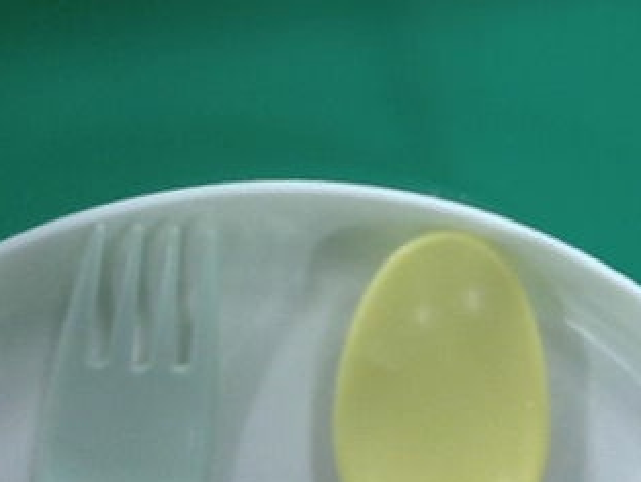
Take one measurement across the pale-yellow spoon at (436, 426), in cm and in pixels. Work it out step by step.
Real span ≈ 3.5 cm
Edges: (332, 426), (549, 426)
Span in pixels = 549 − 332 = 217 px
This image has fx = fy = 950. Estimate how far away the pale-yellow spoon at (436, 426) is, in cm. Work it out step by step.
Distance from the camera = focal length × real span ÷ span in pixels = 950 × 3.5 ÷ 217 = 15.3 cm
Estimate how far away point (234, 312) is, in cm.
15.6
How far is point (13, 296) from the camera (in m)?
0.150
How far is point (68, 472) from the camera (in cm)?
15.4
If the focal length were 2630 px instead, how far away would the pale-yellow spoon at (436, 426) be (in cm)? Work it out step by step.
Distance from the camera = focal length × real span ÷ span in pixels = 2630 × 3.5 ÷ 217 = 42.4 cm
